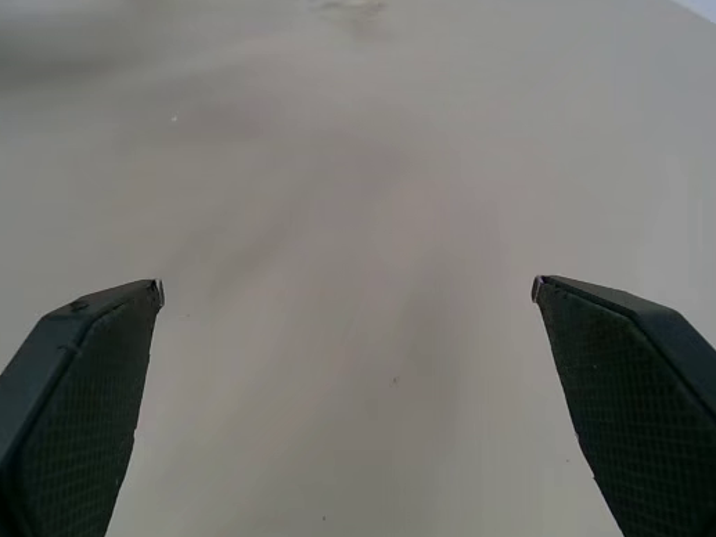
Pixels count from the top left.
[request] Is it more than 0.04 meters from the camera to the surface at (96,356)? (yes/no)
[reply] yes
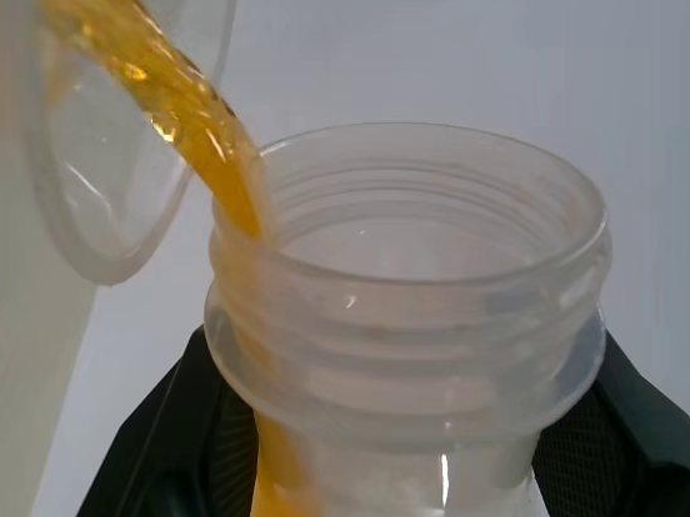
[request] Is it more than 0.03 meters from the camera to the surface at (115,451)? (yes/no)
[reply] yes
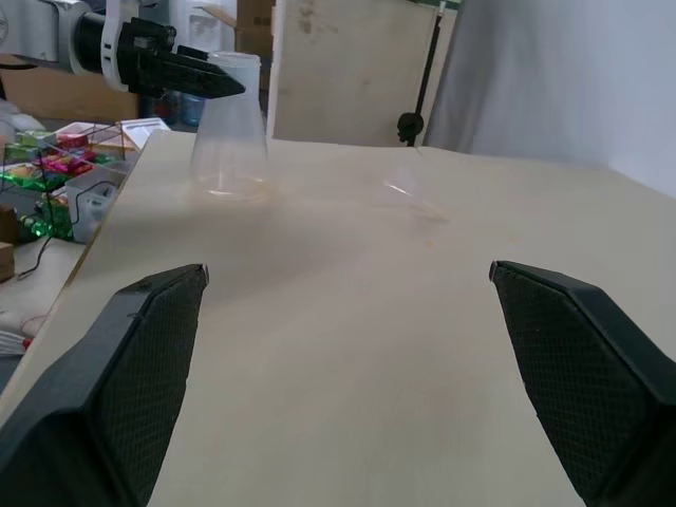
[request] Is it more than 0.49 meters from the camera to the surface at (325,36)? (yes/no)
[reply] yes
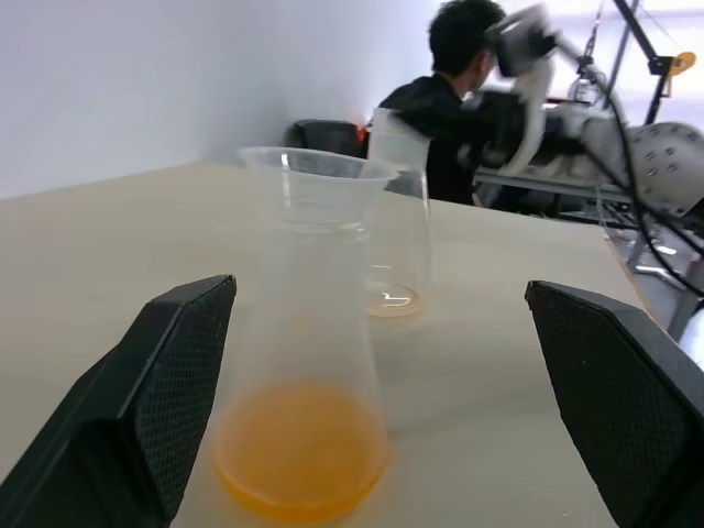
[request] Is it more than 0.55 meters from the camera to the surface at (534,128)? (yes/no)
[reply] no
